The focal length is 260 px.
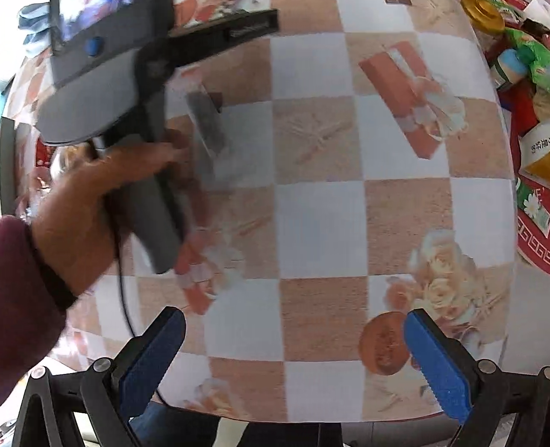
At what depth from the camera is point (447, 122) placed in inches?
6.87

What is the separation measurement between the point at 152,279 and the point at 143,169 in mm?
101

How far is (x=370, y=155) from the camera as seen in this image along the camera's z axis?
0.182m

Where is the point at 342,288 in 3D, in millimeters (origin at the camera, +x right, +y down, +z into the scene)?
(50, 48, 185)

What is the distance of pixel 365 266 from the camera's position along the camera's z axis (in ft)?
0.604

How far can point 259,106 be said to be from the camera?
19.3 centimetres

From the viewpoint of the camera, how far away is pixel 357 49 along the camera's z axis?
19.0cm

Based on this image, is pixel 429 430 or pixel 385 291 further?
pixel 429 430

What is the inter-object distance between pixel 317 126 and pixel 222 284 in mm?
139

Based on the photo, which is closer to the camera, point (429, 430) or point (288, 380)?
point (288, 380)

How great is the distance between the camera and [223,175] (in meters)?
0.193

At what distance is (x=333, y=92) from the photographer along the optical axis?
0.624 ft

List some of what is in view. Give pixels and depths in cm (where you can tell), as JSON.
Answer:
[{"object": "small dark packet", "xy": [209, 124], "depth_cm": 19.4}, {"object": "green bag", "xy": [542, 56]}, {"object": "red round tray", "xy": [542, 249]}]

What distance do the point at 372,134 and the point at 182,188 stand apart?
151mm

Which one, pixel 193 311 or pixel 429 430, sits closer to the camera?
pixel 193 311

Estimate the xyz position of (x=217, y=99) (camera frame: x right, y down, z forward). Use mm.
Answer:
(-48, -100, 194)

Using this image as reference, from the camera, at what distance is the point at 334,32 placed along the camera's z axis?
0.633 feet

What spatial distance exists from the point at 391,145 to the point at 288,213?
9.5 cm
